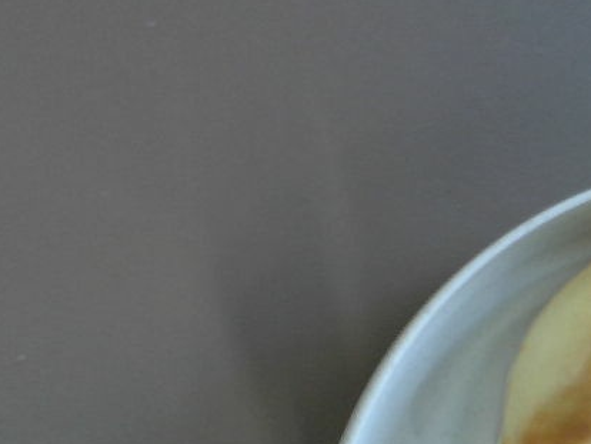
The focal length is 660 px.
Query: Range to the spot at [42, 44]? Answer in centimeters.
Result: 15.3 centimeters.
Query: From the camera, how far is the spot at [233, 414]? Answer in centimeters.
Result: 15.7 centimeters.
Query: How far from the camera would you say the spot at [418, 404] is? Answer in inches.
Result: 6.2 inches.
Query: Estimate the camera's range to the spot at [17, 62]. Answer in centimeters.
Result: 15.2 centimeters.
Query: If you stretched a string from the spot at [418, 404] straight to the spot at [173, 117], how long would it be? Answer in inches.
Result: 3.5 inches.
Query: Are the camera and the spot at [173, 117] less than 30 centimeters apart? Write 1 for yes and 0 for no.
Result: 1
